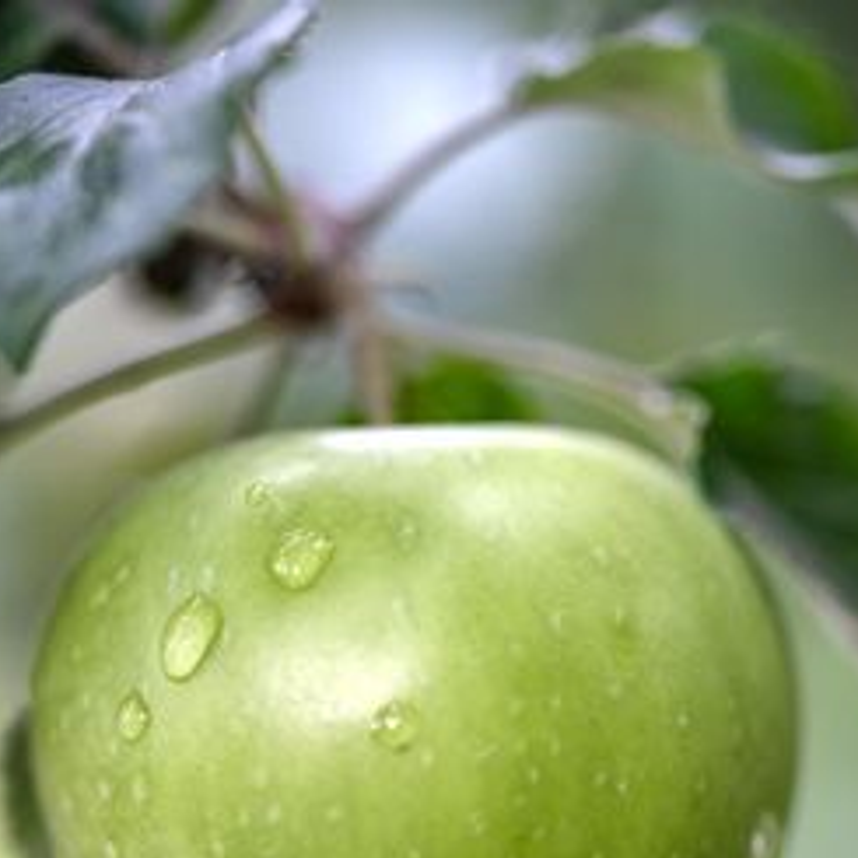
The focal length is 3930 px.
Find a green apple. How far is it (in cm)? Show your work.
Location: (418, 744)
Endpoints: (40, 730), (789, 758)
Apparent span = sqrt((789 - 40)^2 + (758 - 730)^2) = 750 px
True span: about 6.2 cm
Distance from the camera = focal length * true span / apparent span = 3930 * 6.2 / 750 = 32.5 cm
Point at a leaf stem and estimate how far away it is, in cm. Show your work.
Location: (576, 376)
Endpoints: (390, 320), (698, 429)
Apparent span = sqrt((698 - 390)^2 + (429 - 320)^2) = 327 px
True span: about 3.1 cm
Distance from the camera = focal length * true span / apparent span = 3930 * 3.1 / 327 = 37.3 cm
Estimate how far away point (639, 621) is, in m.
0.327
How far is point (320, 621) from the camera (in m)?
0.319
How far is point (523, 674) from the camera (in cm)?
32.0
